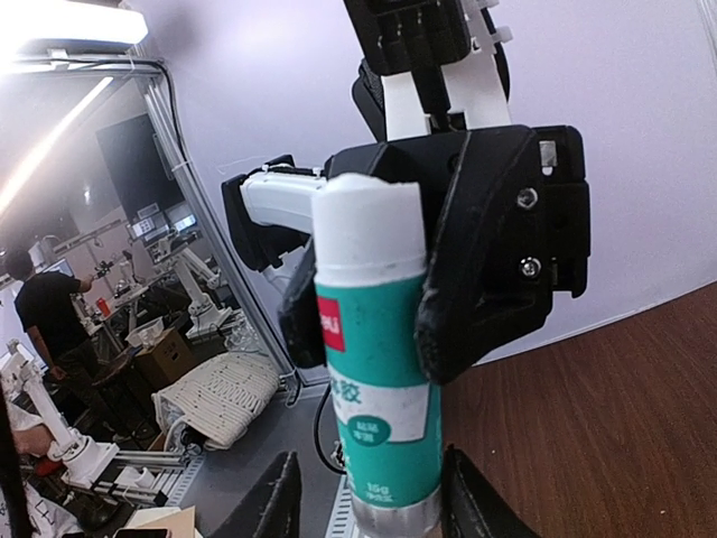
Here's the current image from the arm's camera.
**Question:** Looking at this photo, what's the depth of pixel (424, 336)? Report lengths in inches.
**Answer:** Roughly 2.3 inches from the viewpoint.

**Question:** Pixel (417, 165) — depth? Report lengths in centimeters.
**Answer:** Maybe 12.0 centimeters.

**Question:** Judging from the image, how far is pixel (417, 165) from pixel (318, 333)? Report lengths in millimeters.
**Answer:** Approximately 70 millimeters.

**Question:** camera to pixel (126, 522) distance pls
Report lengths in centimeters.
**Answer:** Pixel (126, 522) sits about 52.8 centimeters away.

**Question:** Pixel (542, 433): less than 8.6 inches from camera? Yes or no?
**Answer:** no

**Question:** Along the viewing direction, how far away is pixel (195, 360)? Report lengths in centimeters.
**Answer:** It's about 289.9 centimeters away.

